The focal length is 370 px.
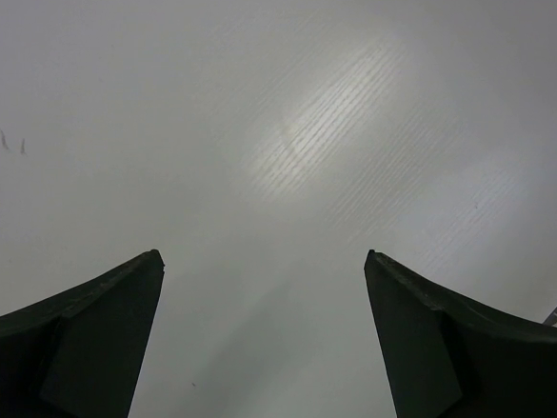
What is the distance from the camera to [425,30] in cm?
35.3

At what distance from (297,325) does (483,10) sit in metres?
0.346

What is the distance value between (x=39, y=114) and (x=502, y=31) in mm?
437

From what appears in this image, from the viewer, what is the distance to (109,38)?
1.096 ft

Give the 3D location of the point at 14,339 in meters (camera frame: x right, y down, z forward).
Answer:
(-0.049, 0.024, 0.068)

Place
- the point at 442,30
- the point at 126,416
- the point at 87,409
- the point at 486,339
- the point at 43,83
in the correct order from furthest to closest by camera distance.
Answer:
the point at 442,30 > the point at 43,83 > the point at 126,416 > the point at 87,409 > the point at 486,339

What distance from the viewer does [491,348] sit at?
0.061m

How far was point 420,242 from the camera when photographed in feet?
1.140

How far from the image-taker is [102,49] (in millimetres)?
333

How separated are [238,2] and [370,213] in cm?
22.9

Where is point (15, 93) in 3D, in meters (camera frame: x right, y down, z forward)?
(-0.232, -0.102, 0.328)

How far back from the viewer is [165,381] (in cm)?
33.0

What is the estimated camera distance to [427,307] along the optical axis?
3.47 inches

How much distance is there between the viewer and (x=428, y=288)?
10.1 centimetres

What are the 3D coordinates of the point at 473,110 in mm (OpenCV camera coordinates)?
(186, -93, 354)

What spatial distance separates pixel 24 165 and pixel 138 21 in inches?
6.44

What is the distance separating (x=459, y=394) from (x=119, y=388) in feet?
0.307

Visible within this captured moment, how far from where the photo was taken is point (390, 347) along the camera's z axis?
11.8 centimetres

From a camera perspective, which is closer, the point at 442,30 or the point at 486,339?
the point at 486,339

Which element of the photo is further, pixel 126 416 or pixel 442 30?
pixel 442 30

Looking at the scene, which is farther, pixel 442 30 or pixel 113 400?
pixel 442 30

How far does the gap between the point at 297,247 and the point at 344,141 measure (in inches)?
4.19

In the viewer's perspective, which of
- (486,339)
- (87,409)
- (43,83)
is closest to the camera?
(486,339)
